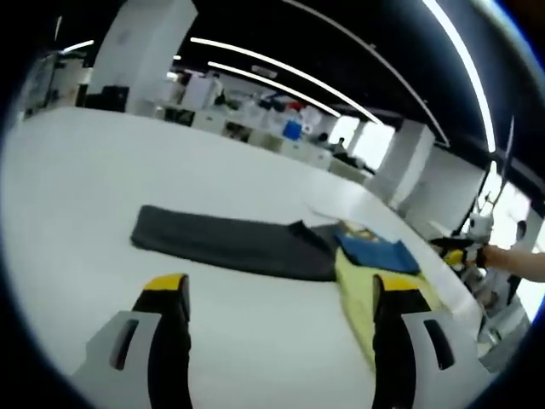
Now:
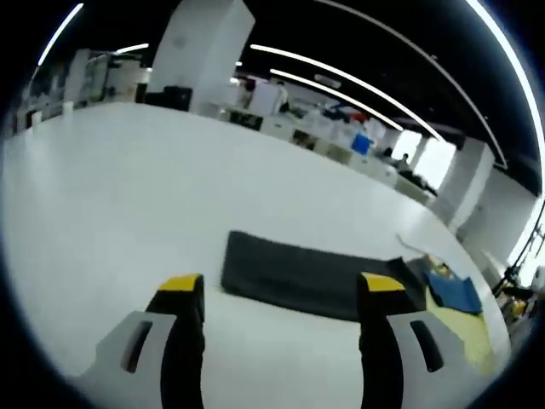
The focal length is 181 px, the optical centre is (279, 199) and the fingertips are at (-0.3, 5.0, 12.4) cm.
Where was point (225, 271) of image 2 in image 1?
[136, 232]
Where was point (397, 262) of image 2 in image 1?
[298, 225]
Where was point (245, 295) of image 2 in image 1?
[149, 248]
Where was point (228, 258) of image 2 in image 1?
[138, 224]
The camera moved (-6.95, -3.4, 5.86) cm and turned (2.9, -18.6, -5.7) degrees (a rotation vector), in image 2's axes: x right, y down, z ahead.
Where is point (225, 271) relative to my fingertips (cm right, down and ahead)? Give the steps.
Match in image 1: (136, 232)
Lens distortion: significant, but it mostly cancels in the depth
Without the rotation = (136, 232) rotated by (-2.9, 18.6, 5.7) degrees = (211, 226)
Disparity in y = 226 - 271 = -45 px
Pixels from centre = 226 - 199 = 27 px
Depth = (focal length * move down - pixels from centre * move ahead) / disparity = (181 * (-3.4) - 27 * 5.86) / (-45) = (-615.4 - 158.22) / (-45) = -773.62 / (-45) = 17.2 cm
Right of the camera ~ -5.6 cm
Down from the camera ~ 7.5 cm
From the fingertips = (right, down, depth) - fingertips = (-5.6, 7.5, 17.2) - (-0.3, 5.0, 12.4) = (-5.3, 2.5, 4.8) cm
Would closing now pinch that exact spot? no
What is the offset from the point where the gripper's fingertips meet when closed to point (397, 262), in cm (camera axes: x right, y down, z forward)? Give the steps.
Match in image 1: (298, 225)
Lens distortion: too large to triangulate
Estimated depth ~ 25.6 cm
Right of the camera ~ 20.8 cm
Down from the camera ~ 11.1 cm
From the fingertips = (right, down, depth) - fingertips = (20.8, 11.1, 25.6) - (-0.3, 5.0, 12.4) = (21.1, 6.1, 13.2) cm
Would closing now pinch that exact spot? no
